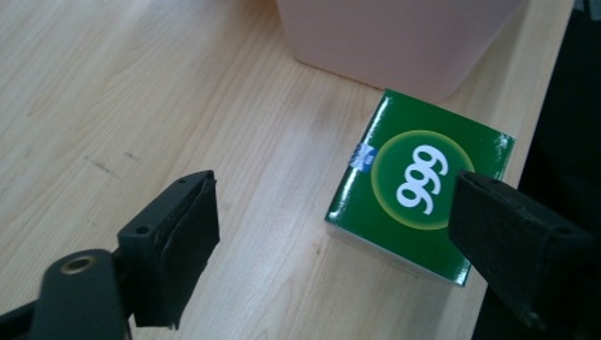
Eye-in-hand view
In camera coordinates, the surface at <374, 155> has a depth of 16.9 centimeters.
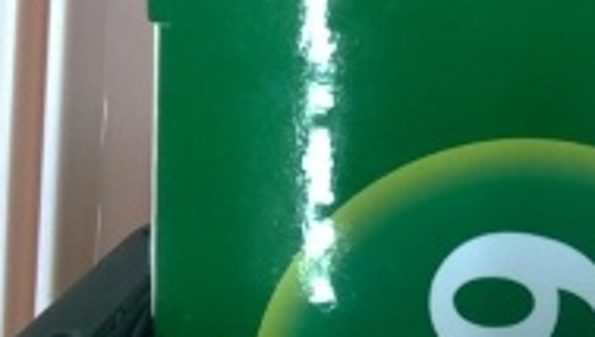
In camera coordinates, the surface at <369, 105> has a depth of 7.0 centimeters.
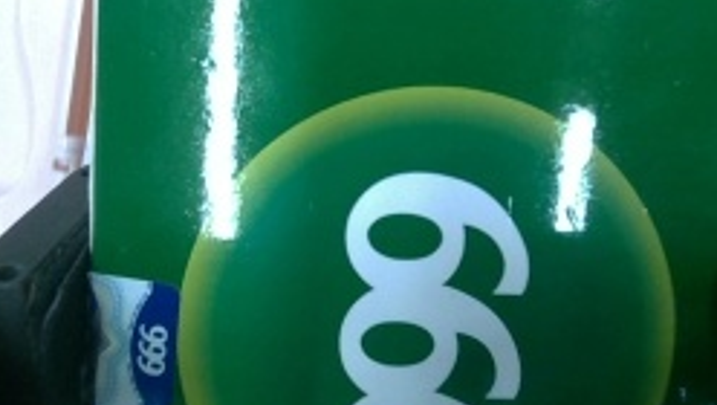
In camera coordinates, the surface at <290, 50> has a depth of 6.9 centimeters.
